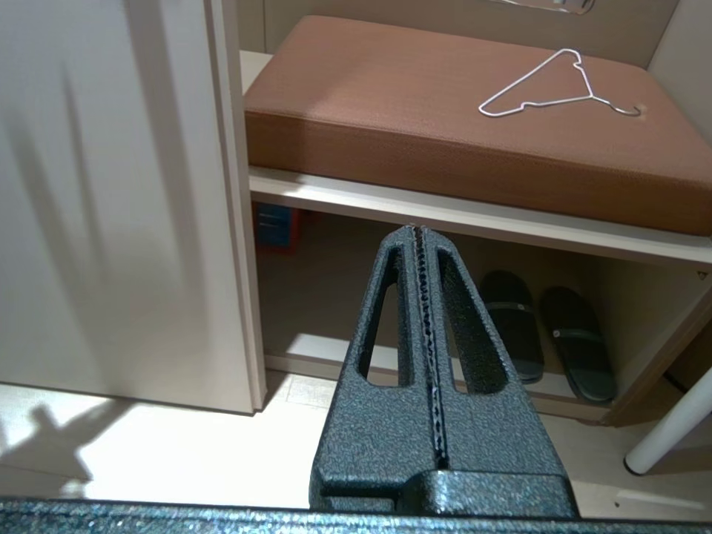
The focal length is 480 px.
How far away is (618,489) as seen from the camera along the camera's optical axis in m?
0.81

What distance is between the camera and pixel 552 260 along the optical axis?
3.629 feet

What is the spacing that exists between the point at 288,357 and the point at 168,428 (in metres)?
0.24

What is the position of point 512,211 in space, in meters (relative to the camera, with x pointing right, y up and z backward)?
(0.215, 0.076, -0.659)

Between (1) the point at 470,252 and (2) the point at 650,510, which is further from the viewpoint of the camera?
(1) the point at 470,252

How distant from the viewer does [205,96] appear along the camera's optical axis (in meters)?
0.47

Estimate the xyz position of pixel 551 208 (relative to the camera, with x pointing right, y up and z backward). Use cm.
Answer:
(26.9, 8.2, -65.7)

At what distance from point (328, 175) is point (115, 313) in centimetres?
37.0

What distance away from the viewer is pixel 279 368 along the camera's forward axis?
3.026 feet

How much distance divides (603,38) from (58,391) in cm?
121.2

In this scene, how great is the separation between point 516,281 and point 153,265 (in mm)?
731

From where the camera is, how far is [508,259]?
110.2 centimetres

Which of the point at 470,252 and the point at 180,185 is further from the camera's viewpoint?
the point at 470,252

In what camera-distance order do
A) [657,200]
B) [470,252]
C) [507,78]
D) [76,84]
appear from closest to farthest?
[76,84], [657,200], [507,78], [470,252]

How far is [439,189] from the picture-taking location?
0.67 meters

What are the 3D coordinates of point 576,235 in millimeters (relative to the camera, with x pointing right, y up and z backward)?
(295, 42, -636)

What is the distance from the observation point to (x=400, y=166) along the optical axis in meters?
0.65

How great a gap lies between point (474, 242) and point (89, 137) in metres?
0.84

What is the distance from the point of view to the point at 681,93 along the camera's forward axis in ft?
2.60

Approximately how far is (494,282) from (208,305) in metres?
0.61

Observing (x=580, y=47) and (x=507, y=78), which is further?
(x=580, y=47)

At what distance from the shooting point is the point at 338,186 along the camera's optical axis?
670 millimetres

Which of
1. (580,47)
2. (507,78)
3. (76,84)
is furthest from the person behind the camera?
(580,47)
